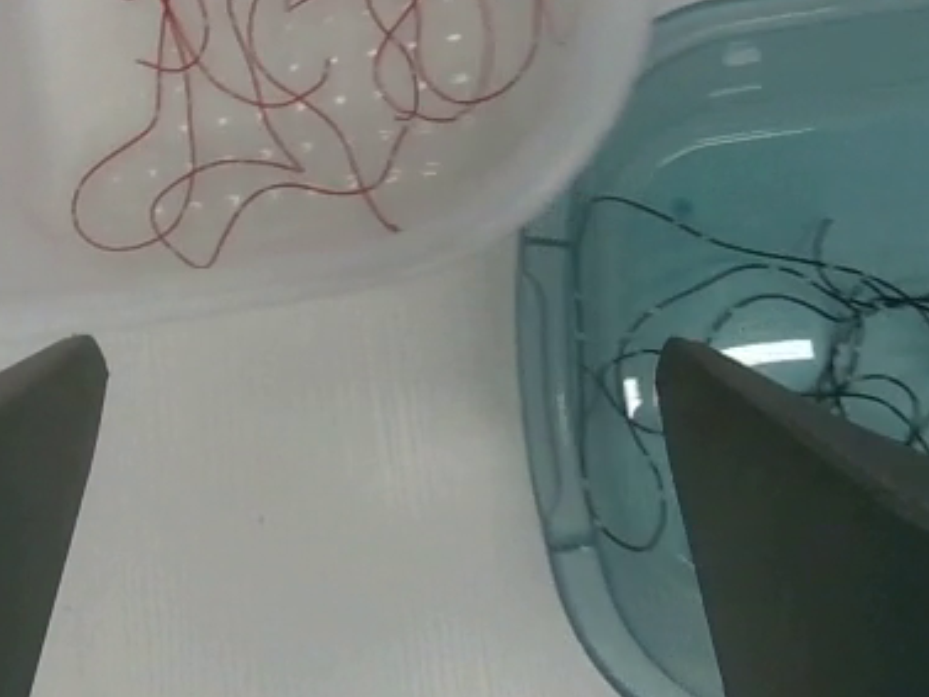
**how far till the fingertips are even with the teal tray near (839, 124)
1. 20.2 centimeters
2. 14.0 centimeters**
1

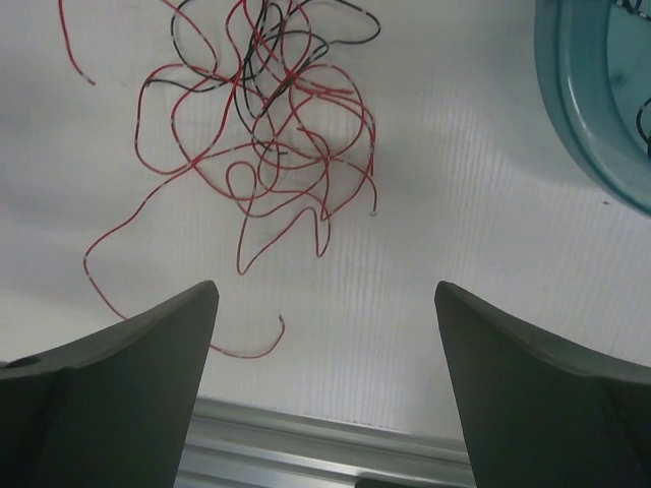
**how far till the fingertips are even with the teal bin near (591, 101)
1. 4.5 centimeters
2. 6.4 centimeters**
1

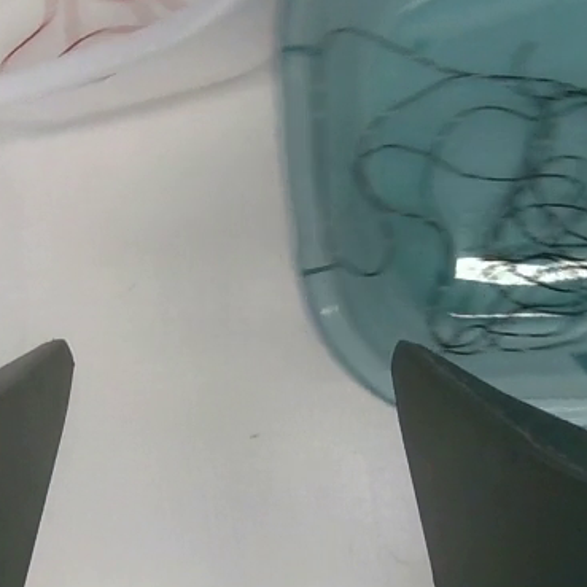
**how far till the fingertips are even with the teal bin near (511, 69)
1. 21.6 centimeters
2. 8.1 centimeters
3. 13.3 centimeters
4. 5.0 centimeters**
1

